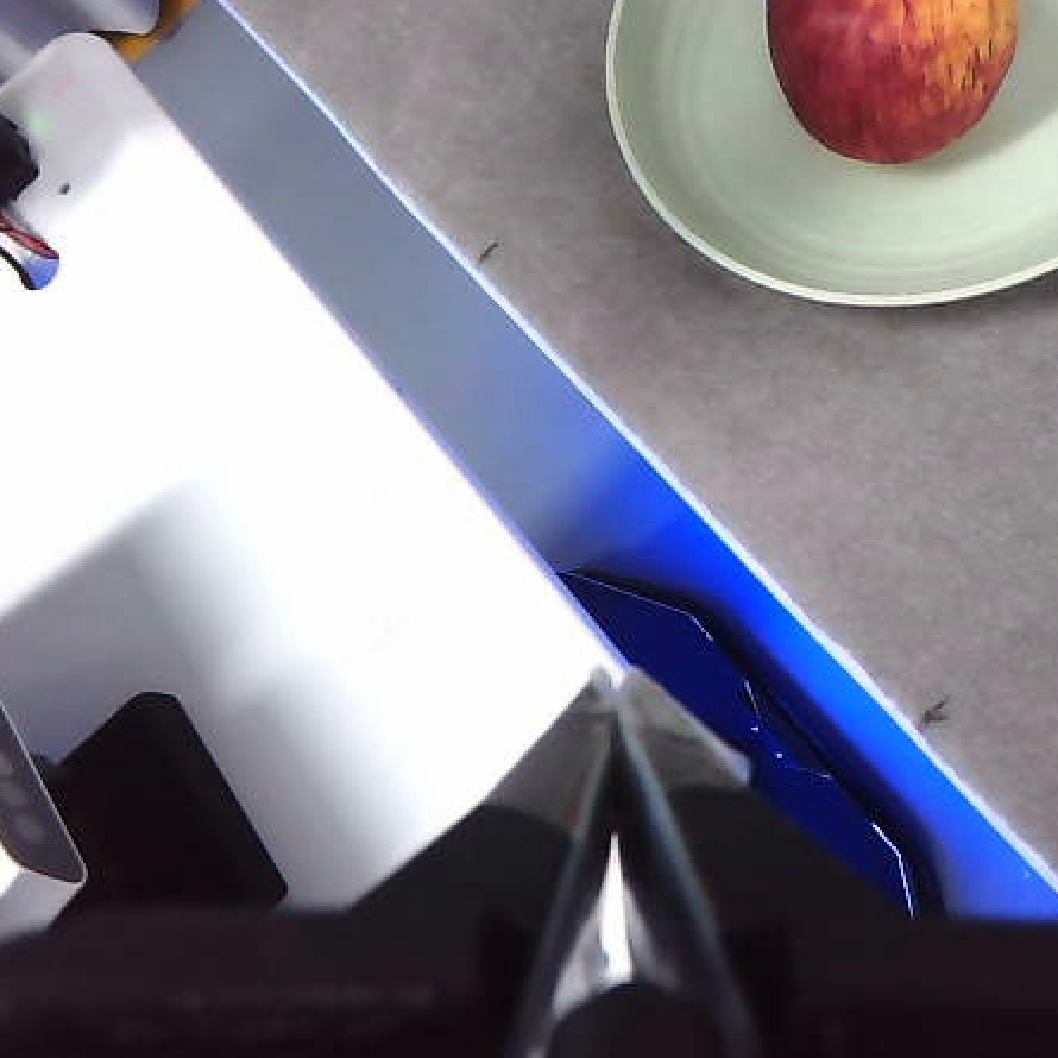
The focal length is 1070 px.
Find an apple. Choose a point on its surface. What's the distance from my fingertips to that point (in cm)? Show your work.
Where the fingertips would meet: at (617, 705), depth ≈ 13.4 cm
Apple: at (892, 24), depth ≈ 28.6 cm
Ahead = object depth - fingertip depth = 28.6 - 13.4 = 15.2 cm
Right of the fingertips ≈ 7.3 cm
Down from the fingertips ≈ -15.2 cm
Total distance = √(ahead² + right² + down²) = √(15.2² + 7.3² + (-15.2)²) = 22.7 cm
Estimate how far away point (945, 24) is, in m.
0.284
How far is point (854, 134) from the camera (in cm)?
31.8
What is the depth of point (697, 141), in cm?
37.2
